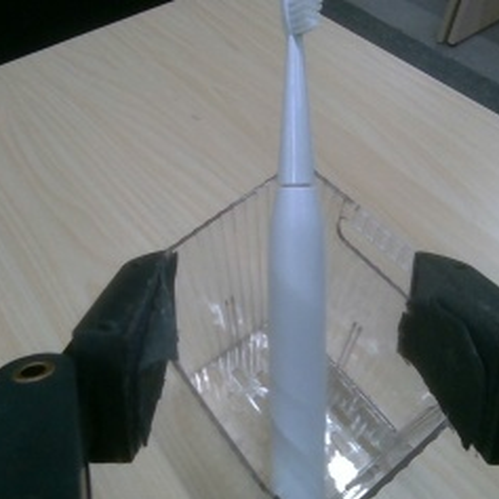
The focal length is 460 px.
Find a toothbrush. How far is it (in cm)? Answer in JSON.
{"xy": [293, 211], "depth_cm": 17.8}
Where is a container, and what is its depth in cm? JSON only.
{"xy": [226, 274], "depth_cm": 21.5}
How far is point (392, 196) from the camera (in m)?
0.34
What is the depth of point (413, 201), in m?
0.34
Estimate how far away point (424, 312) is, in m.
0.09
